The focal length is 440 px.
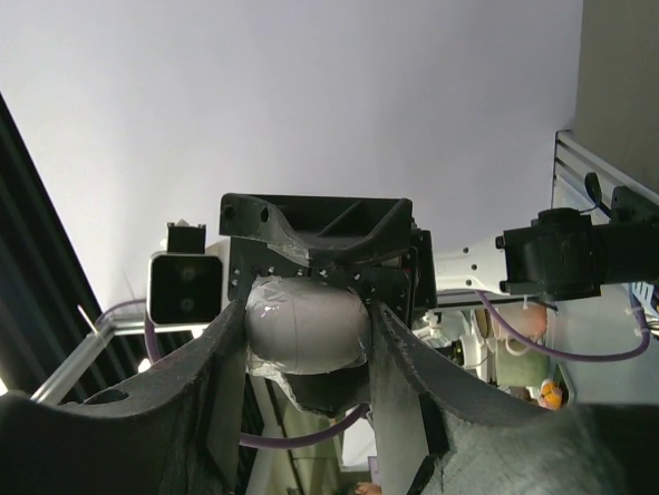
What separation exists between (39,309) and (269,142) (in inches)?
86.13

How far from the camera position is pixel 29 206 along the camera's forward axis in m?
2.277

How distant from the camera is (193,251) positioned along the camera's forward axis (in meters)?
0.262

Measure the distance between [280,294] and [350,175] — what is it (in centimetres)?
63.2

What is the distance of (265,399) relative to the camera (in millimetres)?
4541

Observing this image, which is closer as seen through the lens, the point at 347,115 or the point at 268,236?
the point at 268,236

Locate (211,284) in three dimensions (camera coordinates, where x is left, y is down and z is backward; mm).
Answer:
(72, 23, -263)

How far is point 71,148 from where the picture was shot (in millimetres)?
777

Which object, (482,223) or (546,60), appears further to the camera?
(482,223)

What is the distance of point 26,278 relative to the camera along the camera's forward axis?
7.453 feet

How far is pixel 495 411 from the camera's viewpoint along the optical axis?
62 millimetres

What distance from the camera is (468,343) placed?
3.018ft

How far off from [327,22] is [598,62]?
1.200 ft

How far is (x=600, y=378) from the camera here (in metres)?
0.621

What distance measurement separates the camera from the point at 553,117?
67.5 cm

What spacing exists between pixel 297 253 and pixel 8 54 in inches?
32.27

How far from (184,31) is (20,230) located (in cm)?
212.6

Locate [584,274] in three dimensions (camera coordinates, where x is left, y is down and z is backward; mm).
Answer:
(-242, 26, -413)

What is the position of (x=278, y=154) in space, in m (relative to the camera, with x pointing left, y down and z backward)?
(0.088, -0.159, -0.746)

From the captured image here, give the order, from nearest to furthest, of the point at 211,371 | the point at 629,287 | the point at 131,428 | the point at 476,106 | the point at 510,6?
the point at 131,428, the point at 211,371, the point at 629,287, the point at 510,6, the point at 476,106

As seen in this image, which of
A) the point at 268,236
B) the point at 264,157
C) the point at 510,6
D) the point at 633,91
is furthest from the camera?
the point at 264,157

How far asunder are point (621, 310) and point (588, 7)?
0.382 metres

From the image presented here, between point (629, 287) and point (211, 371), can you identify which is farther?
point (629, 287)
